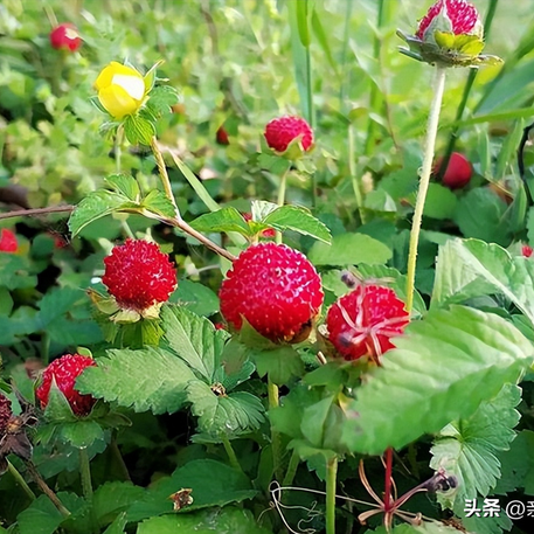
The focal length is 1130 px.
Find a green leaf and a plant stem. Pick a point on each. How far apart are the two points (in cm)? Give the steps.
Green leaf: pixel (435, 376), depth: about 12.4 cm
Plant stem: pixel (424, 184), depth: about 15.9 cm
Gap across the image: about 2.4 cm
Depth gap = 15.9 - 12.4 = 3.5 cm
Straight-line distance = sqrt(gap across the image^2 + depth gap^2) = sqrt(2.4^2 + 3.5^2) = 4.2 cm
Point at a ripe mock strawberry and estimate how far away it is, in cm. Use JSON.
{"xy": [272, 292], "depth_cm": 13.3}
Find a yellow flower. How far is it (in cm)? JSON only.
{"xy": [120, 89], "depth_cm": 15.6}
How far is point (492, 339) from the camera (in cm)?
12.8
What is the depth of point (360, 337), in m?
0.125
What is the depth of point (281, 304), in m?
0.133
